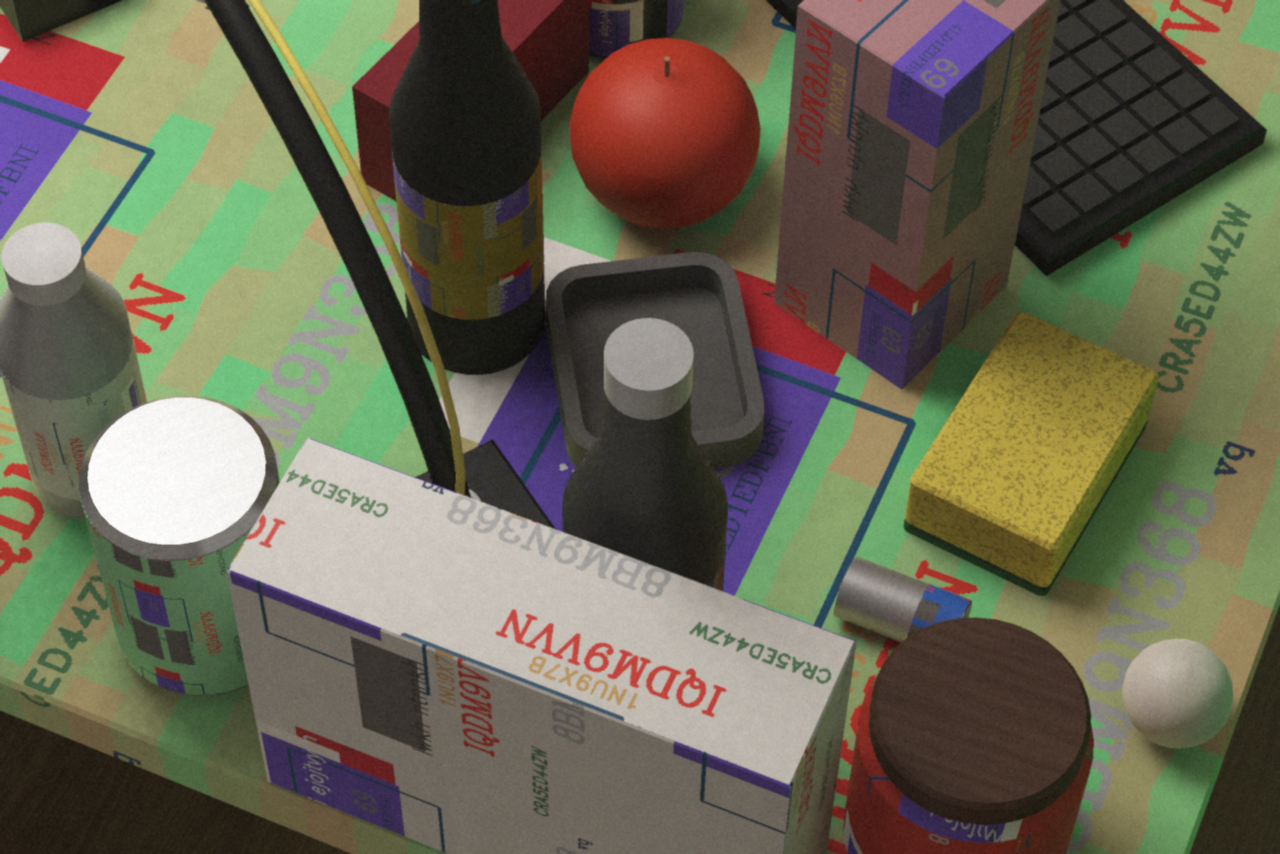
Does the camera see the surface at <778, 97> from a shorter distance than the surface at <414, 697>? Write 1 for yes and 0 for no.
0
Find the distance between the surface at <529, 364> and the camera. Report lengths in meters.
The depth is 1.26 m.
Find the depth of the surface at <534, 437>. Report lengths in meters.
About 1.24 m from the camera.
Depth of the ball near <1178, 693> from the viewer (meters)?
Somewhere near 1.13 m.
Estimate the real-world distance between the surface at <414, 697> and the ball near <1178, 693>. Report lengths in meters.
roughly 0.30 m
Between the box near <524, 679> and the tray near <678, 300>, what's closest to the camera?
That's the box.
